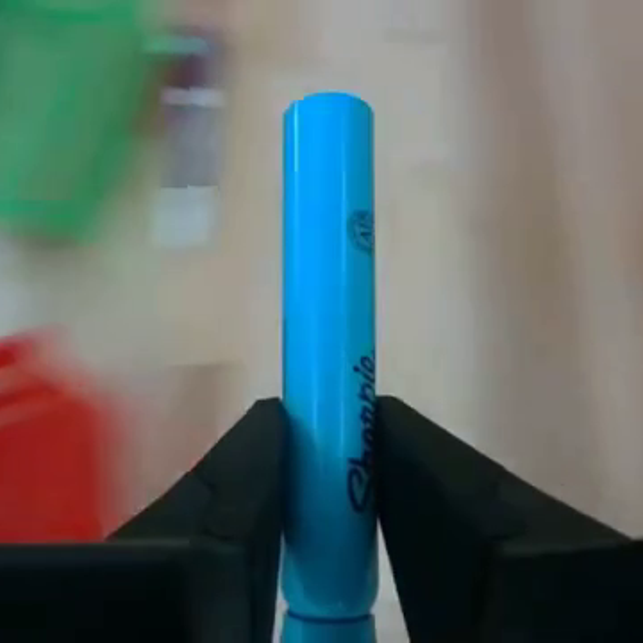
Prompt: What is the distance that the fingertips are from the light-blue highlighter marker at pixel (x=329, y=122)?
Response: 5.5 cm, roughly.

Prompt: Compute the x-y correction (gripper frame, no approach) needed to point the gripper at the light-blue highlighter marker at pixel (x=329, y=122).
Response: Go 0.1 cm to the left and 5.4 cm up.

